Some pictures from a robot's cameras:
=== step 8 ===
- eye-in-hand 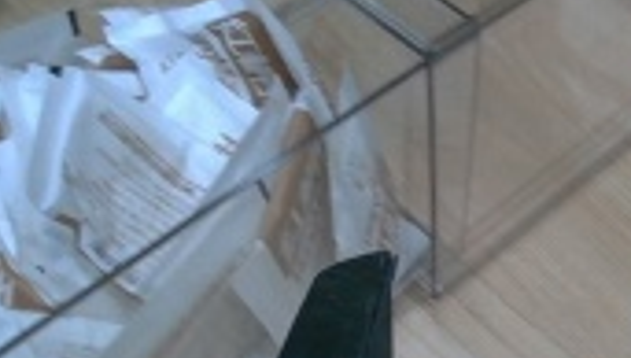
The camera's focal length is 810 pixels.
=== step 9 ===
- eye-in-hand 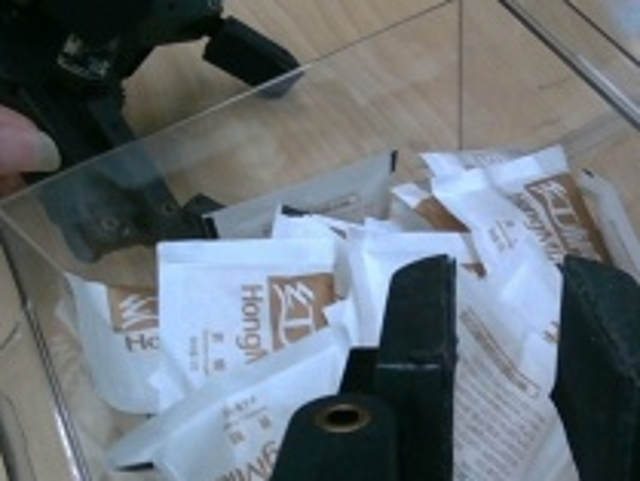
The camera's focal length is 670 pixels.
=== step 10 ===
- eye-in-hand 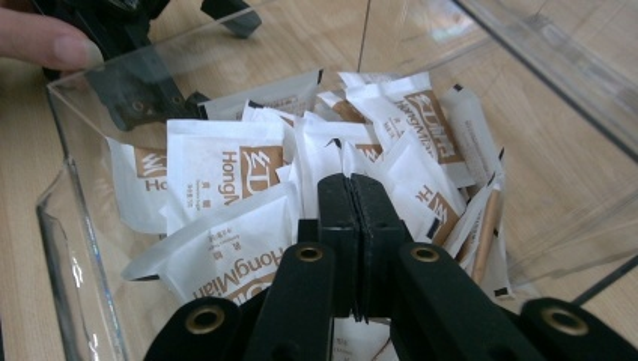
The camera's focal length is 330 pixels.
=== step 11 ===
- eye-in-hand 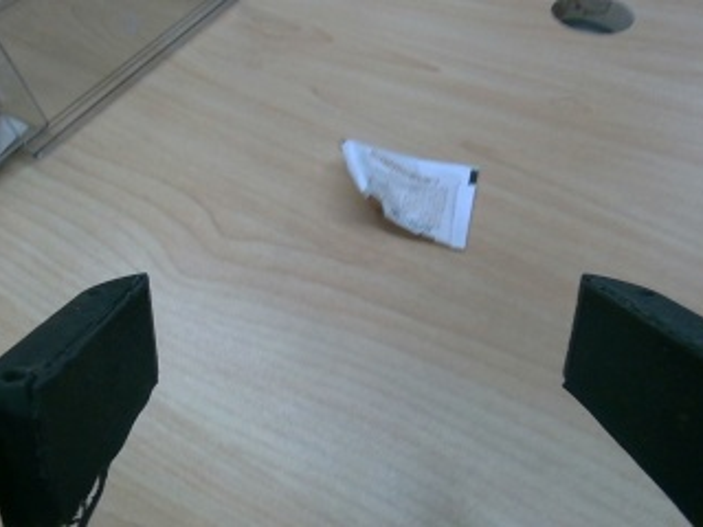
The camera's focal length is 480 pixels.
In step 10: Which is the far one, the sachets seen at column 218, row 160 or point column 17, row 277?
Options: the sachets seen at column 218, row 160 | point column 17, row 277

point column 17, row 277

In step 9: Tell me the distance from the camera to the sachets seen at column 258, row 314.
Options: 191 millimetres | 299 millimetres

191 millimetres

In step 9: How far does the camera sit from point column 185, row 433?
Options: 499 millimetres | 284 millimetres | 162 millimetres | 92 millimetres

162 millimetres

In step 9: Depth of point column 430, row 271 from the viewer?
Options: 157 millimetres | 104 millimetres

104 millimetres

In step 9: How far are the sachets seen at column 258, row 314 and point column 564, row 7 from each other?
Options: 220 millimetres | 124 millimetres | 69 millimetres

124 millimetres

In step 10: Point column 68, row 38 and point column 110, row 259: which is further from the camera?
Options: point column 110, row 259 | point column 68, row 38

point column 68, row 38

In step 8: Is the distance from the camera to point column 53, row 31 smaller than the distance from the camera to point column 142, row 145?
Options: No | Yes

No

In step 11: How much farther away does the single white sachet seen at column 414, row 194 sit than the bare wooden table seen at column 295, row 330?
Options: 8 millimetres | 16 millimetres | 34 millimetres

34 millimetres

